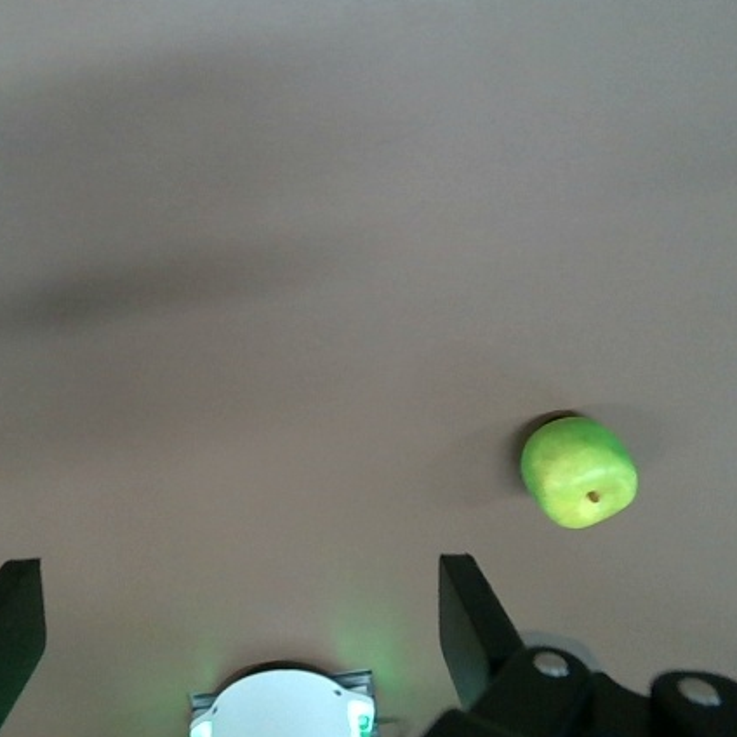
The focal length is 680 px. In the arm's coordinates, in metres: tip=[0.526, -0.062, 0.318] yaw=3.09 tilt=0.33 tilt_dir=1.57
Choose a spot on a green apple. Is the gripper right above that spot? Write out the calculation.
Green apple: pixel (577, 468)
Where the gripper would land: (255, 207)
Gap right in the picture ≈ 0.230 m
Gap up in the picture ≈ -0.183 m
Picture right, in the arm's axes = (cos(yaw), sin(yaw)) = (cos(3.09), sin(3.09)) = (-0.999, 0.052)
Picture up, in the arm's axes = (-sin(yaw), cos(yaw)) = (-0.052, -0.999)
Move = gap right × picture right + gap up × picture up = 0.230 × (-0.999, 0.052) + (-0.183) × (-0.052, -0.999) = (-0.220, 0.195) m
Goal = tip + move = (0.526, -0.062) + (-0.220, 0.195) = (0.306, 0.133) m
Length of the move = √((-0.220)² + 0.195²) = 0.294 m
Lined up (within 0.02 m)? 0.294 ≥ 0.02, so no
